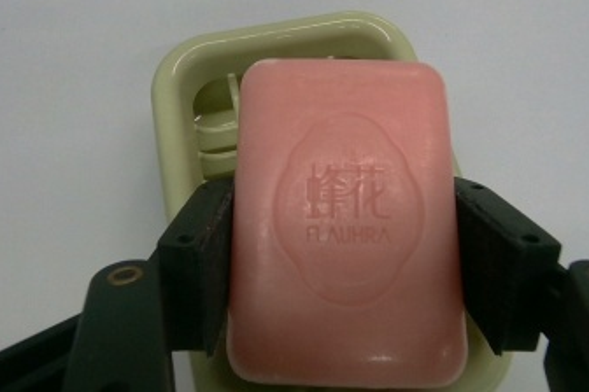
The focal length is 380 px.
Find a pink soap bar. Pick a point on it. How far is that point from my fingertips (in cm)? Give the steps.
Where the fingertips would meet: at (330, 207), depth ≈ 11.4 cm
Pink soap bar: at (346, 307), depth ≈ 7.8 cm
Forward = object depth − fingertip depth = 7.8 − 11.4 = -3.6 cm
Right of the fingertips ≈ 0.0 cm
Down from the fingertips ≈ 1.8 cm
Straight-line distance = √(forward² + right² + down²) = √((-3.6)² + 0.0² + 1.8²) = 4.0 cm
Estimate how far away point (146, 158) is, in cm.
14.1
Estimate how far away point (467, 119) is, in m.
0.15
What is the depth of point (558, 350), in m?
0.07
